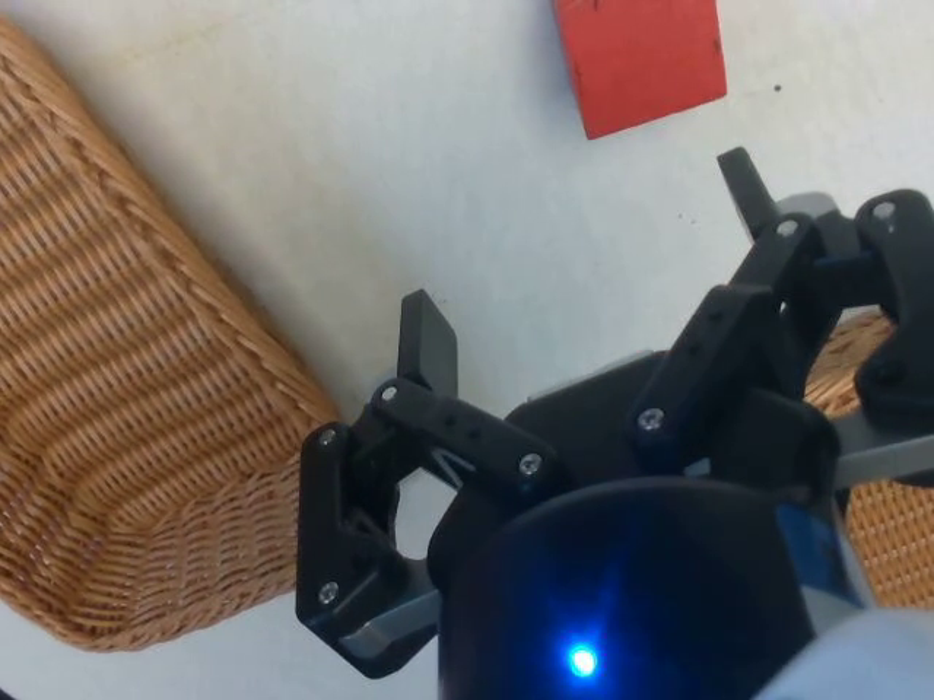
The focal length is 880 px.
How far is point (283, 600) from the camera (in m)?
0.535
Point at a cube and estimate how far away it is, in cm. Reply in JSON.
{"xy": [641, 57], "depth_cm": 29.6}
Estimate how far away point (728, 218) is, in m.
0.391
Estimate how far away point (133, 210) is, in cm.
31.2
